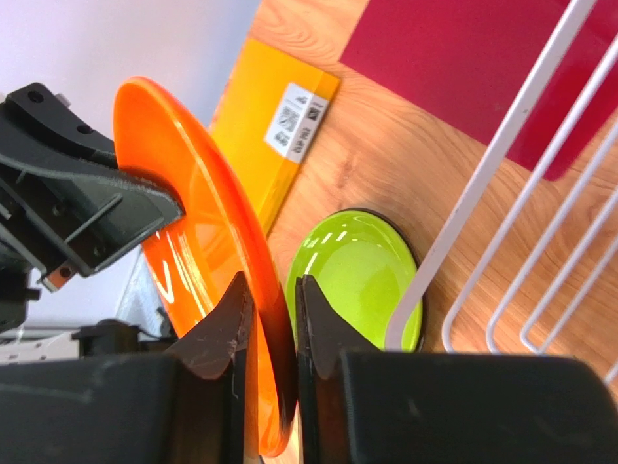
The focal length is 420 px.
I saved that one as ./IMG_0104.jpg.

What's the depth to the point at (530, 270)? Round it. Around 27 centimetres.
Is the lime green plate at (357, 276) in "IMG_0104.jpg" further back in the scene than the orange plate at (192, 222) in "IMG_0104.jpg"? Yes.
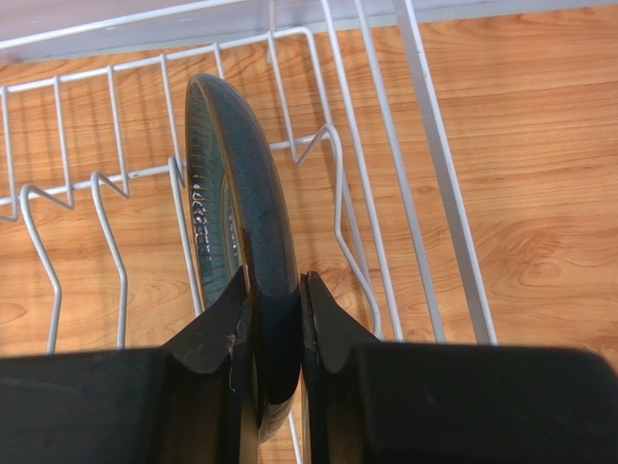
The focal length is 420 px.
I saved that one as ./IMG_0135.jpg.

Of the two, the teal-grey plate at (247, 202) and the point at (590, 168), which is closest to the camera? That would be the teal-grey plate at (247, 202).
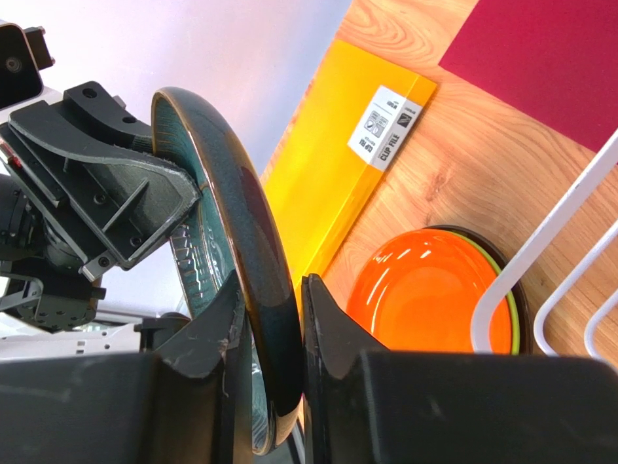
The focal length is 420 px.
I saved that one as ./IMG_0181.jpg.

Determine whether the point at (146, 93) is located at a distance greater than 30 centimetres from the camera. Yes.
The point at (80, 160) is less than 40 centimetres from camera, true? Yes.
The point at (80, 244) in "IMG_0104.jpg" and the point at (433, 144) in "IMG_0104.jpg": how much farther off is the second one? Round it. About 11 centimetres further away.
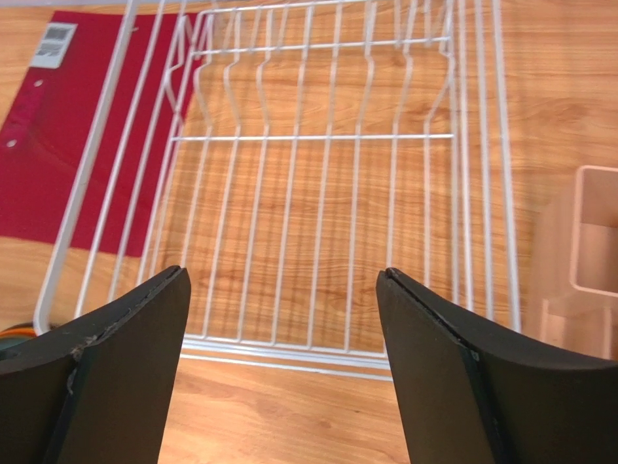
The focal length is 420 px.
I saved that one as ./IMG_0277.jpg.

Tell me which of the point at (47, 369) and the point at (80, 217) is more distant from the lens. The point at (80, 217) is further.
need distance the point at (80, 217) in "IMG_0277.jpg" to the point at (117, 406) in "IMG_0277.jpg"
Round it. Looks like 41 centimetres.
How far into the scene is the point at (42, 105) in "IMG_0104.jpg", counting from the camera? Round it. It's roughly 22 centimetres from the lens.
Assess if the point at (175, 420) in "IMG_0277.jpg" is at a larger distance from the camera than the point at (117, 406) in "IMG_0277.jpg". Yes.
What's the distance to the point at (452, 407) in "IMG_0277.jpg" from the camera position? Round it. It's 9 centimetres away.
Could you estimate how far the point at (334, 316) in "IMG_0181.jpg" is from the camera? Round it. Roughly 10 centimetres.
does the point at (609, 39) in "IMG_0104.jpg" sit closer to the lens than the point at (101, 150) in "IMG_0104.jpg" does No.
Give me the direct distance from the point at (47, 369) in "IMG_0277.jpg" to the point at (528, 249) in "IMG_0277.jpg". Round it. My estimate is 37 centimetres.
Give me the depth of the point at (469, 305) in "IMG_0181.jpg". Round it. Around 30 centimetres.
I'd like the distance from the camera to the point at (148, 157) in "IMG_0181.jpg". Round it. I'd say 19 centimetres.
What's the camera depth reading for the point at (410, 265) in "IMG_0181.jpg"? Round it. Estimated at 35 centimetres.
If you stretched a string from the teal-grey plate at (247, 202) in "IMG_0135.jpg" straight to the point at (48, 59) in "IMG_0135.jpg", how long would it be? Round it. ~22 centimetres
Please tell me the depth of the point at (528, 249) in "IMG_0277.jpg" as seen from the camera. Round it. 36 centimetres, roughly.
